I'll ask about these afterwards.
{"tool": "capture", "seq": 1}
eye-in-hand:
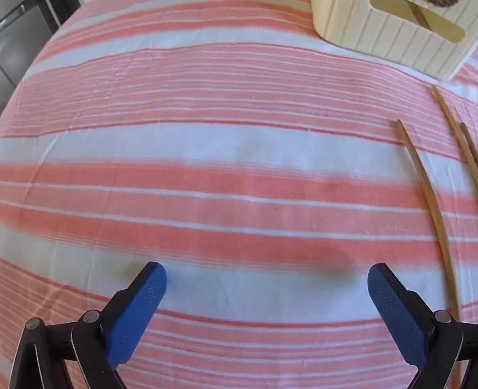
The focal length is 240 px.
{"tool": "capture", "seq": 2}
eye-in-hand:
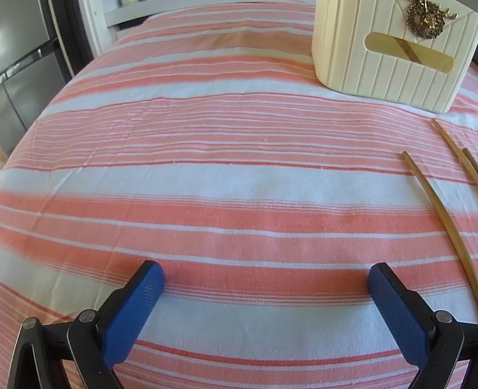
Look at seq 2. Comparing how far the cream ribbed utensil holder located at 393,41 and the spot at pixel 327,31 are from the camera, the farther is the spot at pixel 327,31.
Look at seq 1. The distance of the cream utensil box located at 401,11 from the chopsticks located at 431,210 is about 15 cm.
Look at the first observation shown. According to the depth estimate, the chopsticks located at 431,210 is 11 cm from the camera.
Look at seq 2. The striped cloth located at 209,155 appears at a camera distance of 15 cm.
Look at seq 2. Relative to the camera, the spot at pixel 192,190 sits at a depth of 14 cm.
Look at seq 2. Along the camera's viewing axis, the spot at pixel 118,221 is 13 cm out.
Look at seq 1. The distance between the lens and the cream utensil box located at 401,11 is 11 cm.
